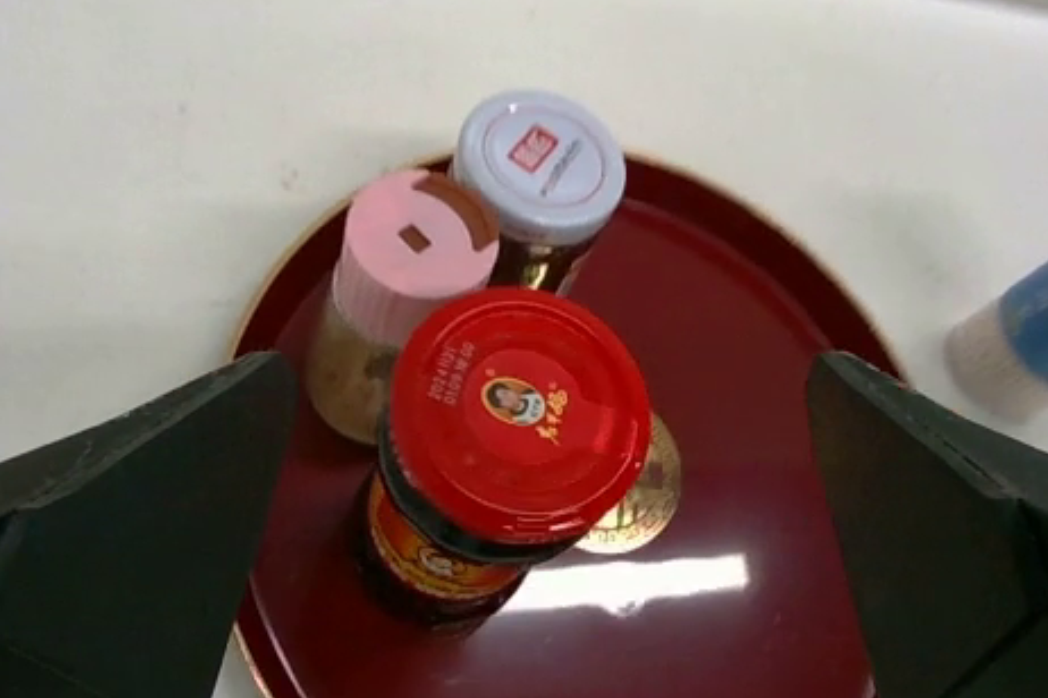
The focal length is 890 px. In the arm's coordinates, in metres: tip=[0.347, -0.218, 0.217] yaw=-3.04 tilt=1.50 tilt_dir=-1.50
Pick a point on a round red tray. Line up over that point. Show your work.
Round red tray: at (683, 669)
Where the gripper would land: (455, 508)
Error right in the image ≈ 0.117 m
Error up in the image ≈ -0.004 m
Image right, in the arm's axes = (cos(yaw), sin(yaw)) = (cos(-3.04), sin(-3.04)) = (-0.995, -0.101)
Image up, in the arm's axes = (-sin(yaw), cos(yaw)) = (0.101, -0.995)
Move = error right · image right + error up · image up = 0.117 · (-0.995, -0.101) + (-0.004) · (0.101, -0.995) = (-0.117, -0.008) m
Target = tip + move = (0.347, -0.218) + (-0.117, -0.008) = (0.230, -0.226) m
Distance to move = √((-0.117)² + (-0.008)²) = 0.117 m
Lined up before the move (within 0.02 m)? 0.117 ≥ 0.02, so no
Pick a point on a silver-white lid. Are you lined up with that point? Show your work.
Silver-white lid: at (536, 155)
Where the gripper would land: (455, 508)
Error right in the image ≈ 0.024 m
Error up in the image ≈ 0.140 m
Image right, in the arm's axes = (cos(yaw), sin(yaw)) = (cos(-3.04), sin(-3.04)) = (-0.995, -0.101)
Image up, in the arm's axes = (-sin(yaw), cos(yaw)) = (0.101, -0.995)
Move = error right · image right + error up · image up = 0.024 · (-0.995, -0.101) + 0.140 · (0.101, -0.995) = (-0.010, -0.142) m
Target = tip + move = (0.347, -0.218) + (-0.010, -0.142) = (0.337, -0.360) m
Distance to move = √((-0.010)² + (-0.142)²) = 0.142 m
Lined up (within 0.02 m)? 0.142 ≥ 0.02, so no
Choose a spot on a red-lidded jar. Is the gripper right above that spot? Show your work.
Red-lidded jar: at (516, 427)
Where the gripper would land: (455, 508)
Error right in the image ≈ 0.012 m
Error up in the image ≈ 0.020 m
Image right, in the arm's axes = (cos(yaw), sin(yaw)) = (cos(-3.04), sin(-3.04)) = (-0.995, -0.101)
Image up, in the arm's axes = (-sin(yaw), cos(yaw)) = (0.101, -0.995)
Move = error right · image right + error up · image up = 0.012 · (-0.995, -0.101) + 0.020 · (0.101, -0.995) = (-0.010, -0.021) m
Target = tip + move = (0.347, -0.218) + (-0.010, -0.021) = (0.337, -0.239) m
Distance to move = √((-0.010)² + (-0.021)²) = 0.023 m
Lined up (within 0.02 m)? 0.023 ≥ 0.02, so no
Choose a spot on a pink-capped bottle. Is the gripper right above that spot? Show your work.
Pink-capped bottle: at (420, 234)
Where the gripper would land: (455, 508)
Error right in the image ≈ -0.013 m
Error up in the image ≈ 0.090 m
Image right, in the arm's axes = (cos(yaw), sin(yaw)) = (cos(-3.04), sin(-3.04)) = (-0.995, -0.101)
Image up, in the arm's axes = (-sin(yaw), cos(yaw)) = (0.101, -0.995)
Move = error right · image right + error up · image up = -0.013 · (-0.995, -0.101) + 0.090 · (0.101, -0.995) = (0.022, -0.088) m
Target = tip + move = (0.347, -0.218) + (0.022, -0.088) = (0.369, -0.306) m
Distance to move = √(0.022² + (-0.088)²) = 0.091 m
Lined up (within 0.02 m)? 0.091 ≥ 0.02, so no
